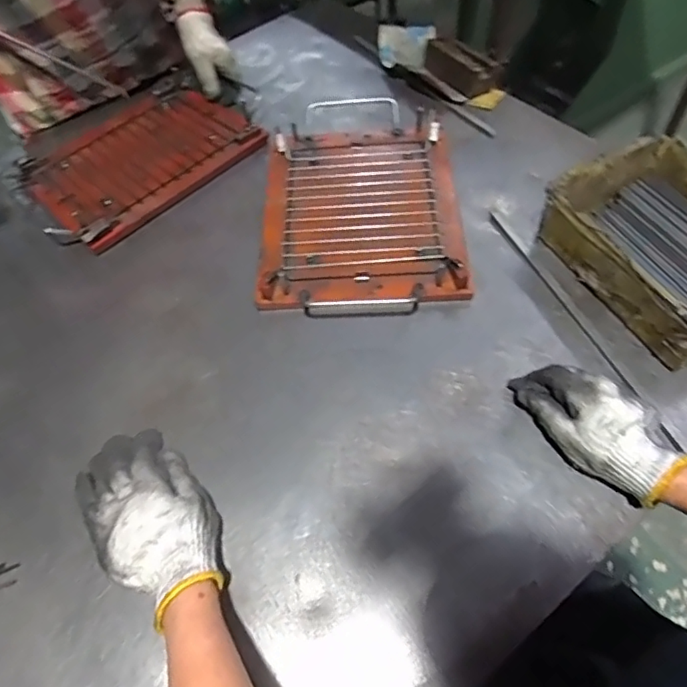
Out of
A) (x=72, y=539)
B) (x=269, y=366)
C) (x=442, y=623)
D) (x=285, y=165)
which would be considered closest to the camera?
(x=442, y=623)

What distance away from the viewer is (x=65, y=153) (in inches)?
31.82

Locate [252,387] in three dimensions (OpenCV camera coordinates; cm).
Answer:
(-9.6, 4.6, 56.3)

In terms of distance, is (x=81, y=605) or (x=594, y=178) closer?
(x=81, y=605)

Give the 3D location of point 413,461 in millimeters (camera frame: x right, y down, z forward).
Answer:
(67, 113, 511)

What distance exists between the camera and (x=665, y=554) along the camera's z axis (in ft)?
3.542

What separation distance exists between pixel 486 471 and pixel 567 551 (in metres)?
0.092

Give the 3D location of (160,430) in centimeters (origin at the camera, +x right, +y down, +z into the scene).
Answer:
(-18.7, 8.9, 54.6)

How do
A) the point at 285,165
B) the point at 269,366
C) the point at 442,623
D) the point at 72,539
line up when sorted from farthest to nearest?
1. the point at 285,165
2. the point at 269,366
3. the point at 72,539
4. the point at 442,623

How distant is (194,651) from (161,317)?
36.4 centimetres

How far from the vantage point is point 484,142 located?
75.1cm

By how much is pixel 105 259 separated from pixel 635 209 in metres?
0.654

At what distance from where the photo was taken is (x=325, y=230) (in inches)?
26.57

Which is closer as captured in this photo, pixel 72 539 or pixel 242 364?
pixel 72 539

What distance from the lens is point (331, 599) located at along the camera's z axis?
0.454 m

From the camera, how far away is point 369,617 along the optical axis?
44.5 centimetres

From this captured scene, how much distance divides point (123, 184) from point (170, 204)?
0.265 ft

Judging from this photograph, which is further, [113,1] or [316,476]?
[113,1]

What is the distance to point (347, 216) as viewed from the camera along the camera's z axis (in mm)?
689

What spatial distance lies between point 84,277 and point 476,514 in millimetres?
537

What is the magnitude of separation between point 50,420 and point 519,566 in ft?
1.591

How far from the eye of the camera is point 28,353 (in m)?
0.612

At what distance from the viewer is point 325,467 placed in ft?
1.683
